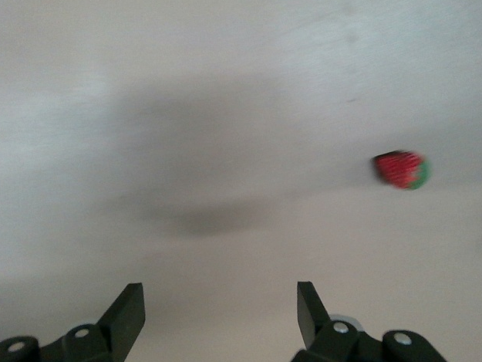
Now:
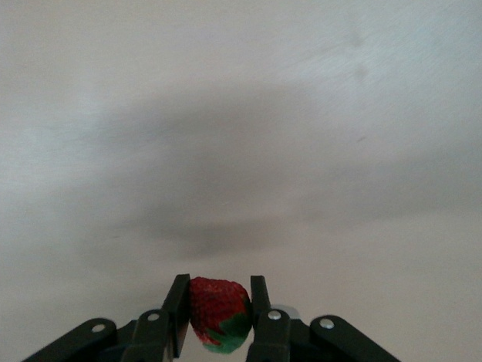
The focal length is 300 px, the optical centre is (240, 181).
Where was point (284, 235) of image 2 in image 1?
[280, 193]
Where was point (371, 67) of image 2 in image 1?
[362, 33]
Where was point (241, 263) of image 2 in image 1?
[239, 221]
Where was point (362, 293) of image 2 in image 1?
[349, 246]
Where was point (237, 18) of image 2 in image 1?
out of view
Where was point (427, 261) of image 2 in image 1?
[408, 215]
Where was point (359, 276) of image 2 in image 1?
[347, 231]
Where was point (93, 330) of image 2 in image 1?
on the gripper
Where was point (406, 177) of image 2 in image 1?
[391, 137]
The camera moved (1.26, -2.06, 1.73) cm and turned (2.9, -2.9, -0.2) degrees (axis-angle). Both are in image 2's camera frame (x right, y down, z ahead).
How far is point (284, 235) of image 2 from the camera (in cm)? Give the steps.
Match in image 1: (280, 193)
Lens distortion: small
Without the rotation = (280, 193) rotated by (-2.9, 2.9, 0.2) degrees = (296, 209)
Disparity in y = 209 − 235 = -26 px
Pixels from centre = 209 − 181 = 28 px
Depth = (focal length × move down − pixels from centre × move ahead) ÷ disparity = (300 × (-2.06) − 28 × 1.73) ÷ (-26) = (-618 − 48.44) ÷ (-26) = -666.44 ÷ (-26) = 25.6 cm
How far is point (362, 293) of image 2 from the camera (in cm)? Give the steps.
Match in image 1: (349, 246)
Lens distortion: small
Without the rotation = (349, 246) rotated by (-2.9, 2.9, 0.2) degrees = (368, 264)
Disparity in y = 264 − 293 = -29 px
Pixels from centre = 264 − 181 = 83 px
Depth = (focal length × move down − pixels from centre × move ahead) ÷ disparity = (300 × (-2.06) − 83 × 1.73) ÷ (-29) = (-618 − 143.59) ÷ (-29) = -761.59 ÷ (-29) = 26.3 cm
